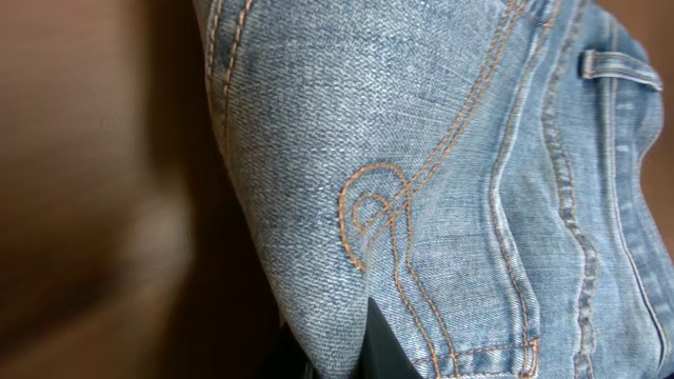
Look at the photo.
Input: Can you tell how far pixel x=209, y=324 is from the camera? Round it.
Output: 0.13 m
Input: What's the distance from my viewpoint to pixel x=93, y=362? Round it.
Output: 0.11 m
Input: Measure pixel x=234, y=288 to pixel x=134, y=150, straight line. Round it.
Output: 0.06 m
Input: Estimate the camera's range to pixel x=231, y=324. Round it.
Output: 0.13 m
Input: Camera distance of pixel x=234, y=288? Round it.
Output: 0.13 m
Input: What's the distance from my viewpoint to pixel x=78, y=16? Round it.
Output: 0.11 m
Input: Pixel x=129, y=208 — depth? Round it.
Output: 0.12 m
Input: Tell me the distance from the viewpoint to pixel x=134, y=150. Round it.
Output: 0.12 m
